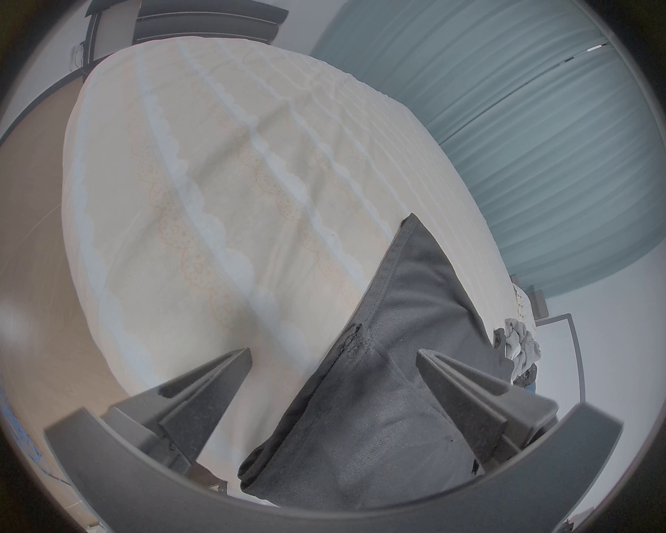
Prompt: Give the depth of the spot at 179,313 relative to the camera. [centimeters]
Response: around 7.5 cm

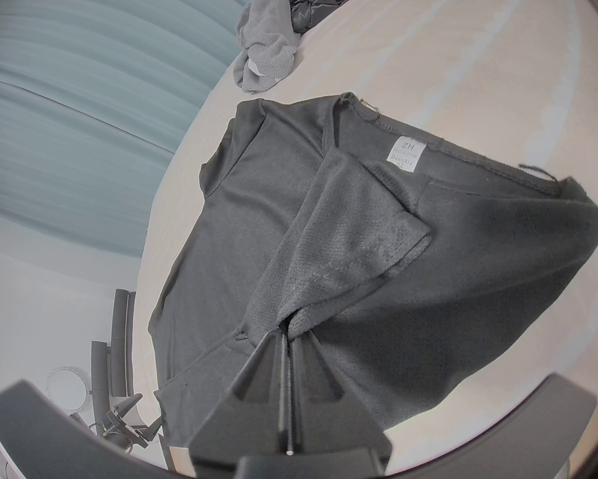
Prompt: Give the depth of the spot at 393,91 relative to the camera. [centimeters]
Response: around 12.3 cm

